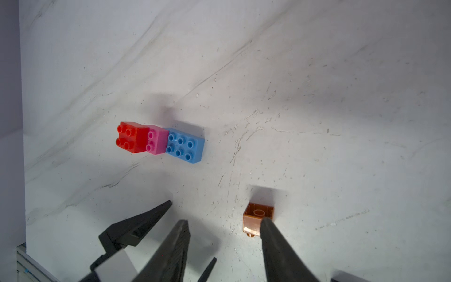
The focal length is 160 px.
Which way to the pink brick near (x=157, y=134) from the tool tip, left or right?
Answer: Horizontally, the pink brick near (x=157, y=134) is offset from the gripper to the left.
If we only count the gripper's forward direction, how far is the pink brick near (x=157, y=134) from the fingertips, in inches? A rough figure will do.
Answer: Moving straight along its axis, the tool tip reaches the level of the pink brick near (x=157, y=134) after 5 in.
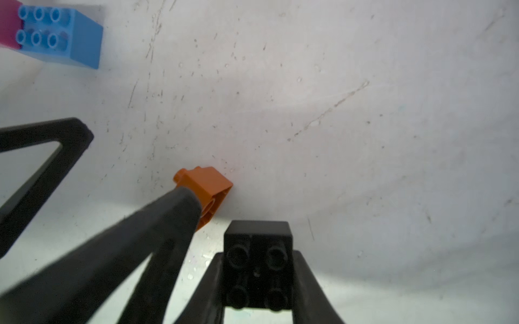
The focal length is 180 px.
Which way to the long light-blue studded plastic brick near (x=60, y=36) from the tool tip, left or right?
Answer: Horizontally, the long light-blue studded plastic brick near (x=60, y=36) is offset from the gripper to the left.
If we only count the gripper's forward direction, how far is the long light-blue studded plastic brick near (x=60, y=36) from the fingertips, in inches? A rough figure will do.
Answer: Moving straight along its axis, the tool tip reaches the level of the long light-blue studded plastic brick near (x=60, y=36) after 3 in.
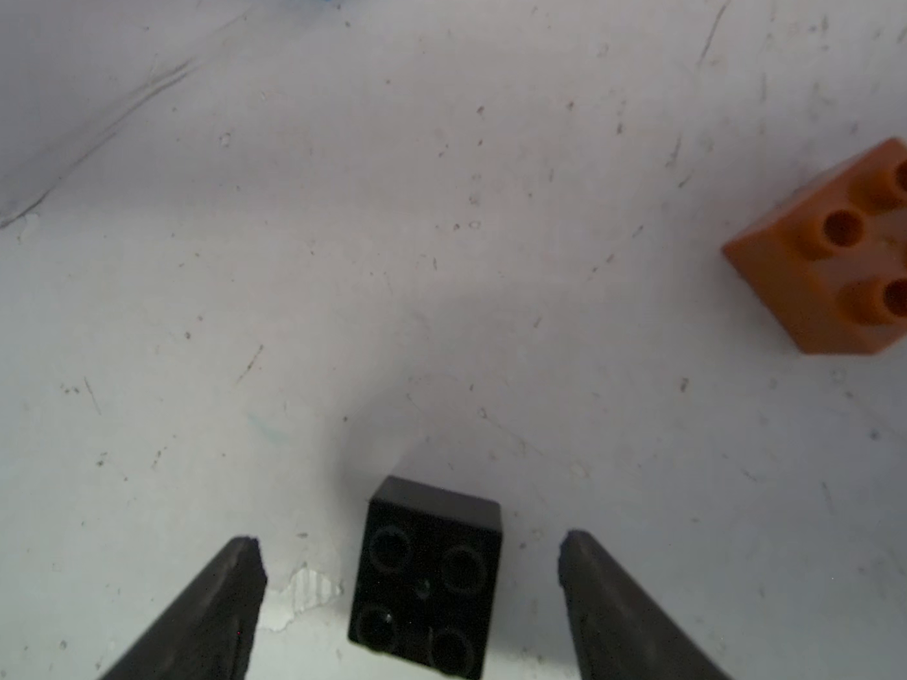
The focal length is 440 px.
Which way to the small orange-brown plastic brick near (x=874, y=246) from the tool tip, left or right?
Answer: Horizontally, the small orange-brown plastic brick near (x=874, y=246) is offset from the gripper to the right.
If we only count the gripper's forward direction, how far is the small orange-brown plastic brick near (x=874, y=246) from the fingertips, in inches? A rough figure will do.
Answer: Moving straight along its axis, the tool tip reaches the level of the small orange-brown plastic brick near (x=874, y=246) after 1 in.
